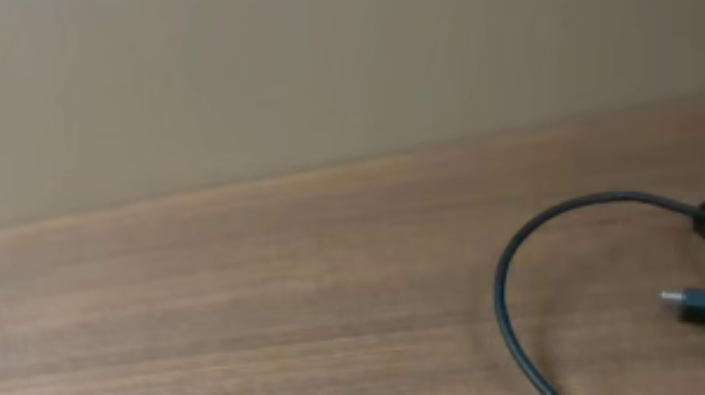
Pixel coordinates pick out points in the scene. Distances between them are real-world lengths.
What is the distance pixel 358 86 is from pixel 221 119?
0.114 meters

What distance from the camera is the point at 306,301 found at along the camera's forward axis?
18.20 inches

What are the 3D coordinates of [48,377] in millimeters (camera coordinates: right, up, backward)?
(-184, -109, -443)

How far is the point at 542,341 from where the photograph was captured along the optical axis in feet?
1.287

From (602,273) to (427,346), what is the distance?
0.348 ft

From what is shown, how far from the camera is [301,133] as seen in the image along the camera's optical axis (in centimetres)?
62.6

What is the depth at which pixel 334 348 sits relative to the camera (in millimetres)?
417

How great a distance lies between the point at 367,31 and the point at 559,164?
170 mm

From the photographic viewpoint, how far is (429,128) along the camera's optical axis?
2.049 feet

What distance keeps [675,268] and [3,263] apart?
0.481 m

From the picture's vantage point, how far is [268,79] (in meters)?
0.606

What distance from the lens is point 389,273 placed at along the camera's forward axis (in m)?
0.475

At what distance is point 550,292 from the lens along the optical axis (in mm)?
428

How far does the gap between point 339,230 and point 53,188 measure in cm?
27.8

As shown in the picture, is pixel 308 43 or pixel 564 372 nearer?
pixel 564 372

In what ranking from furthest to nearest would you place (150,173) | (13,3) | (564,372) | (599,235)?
(150,173) → (13,3) → (599,235) → (564,372)

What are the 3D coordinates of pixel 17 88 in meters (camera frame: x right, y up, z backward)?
(-0.278, 0.091, -0.606)

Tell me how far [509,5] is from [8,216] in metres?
0.459

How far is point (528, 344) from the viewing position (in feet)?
1.293

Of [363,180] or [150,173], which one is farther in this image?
[150,173]

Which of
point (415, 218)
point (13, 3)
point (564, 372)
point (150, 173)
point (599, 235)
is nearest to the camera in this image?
point (564, 372)

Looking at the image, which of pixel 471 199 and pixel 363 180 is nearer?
pixel 471 199

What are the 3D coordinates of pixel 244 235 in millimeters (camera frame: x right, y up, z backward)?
(-79, -27, -552)
